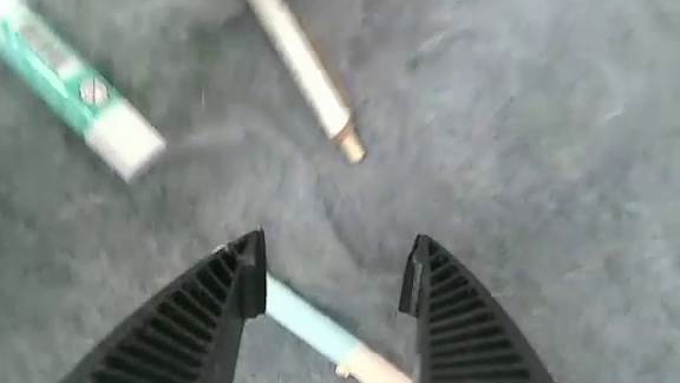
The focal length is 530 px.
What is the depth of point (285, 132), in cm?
20.8
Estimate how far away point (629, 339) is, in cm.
21.6
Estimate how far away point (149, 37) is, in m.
0.206
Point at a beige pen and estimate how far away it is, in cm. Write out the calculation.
Location: (267, 11)
Opposite edges: (261, 24), (288, 8)
Apparent span = sqrt((288 - 261)^2 + (24 - 8)^2) = 31 px
Actual span ≈ 1.2 cm
Depth = focal length * actual span / apparent span = 530 * 1.2 / 31 = 20.5 cm
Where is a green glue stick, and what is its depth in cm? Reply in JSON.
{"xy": [61, 75], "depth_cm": 18.7}
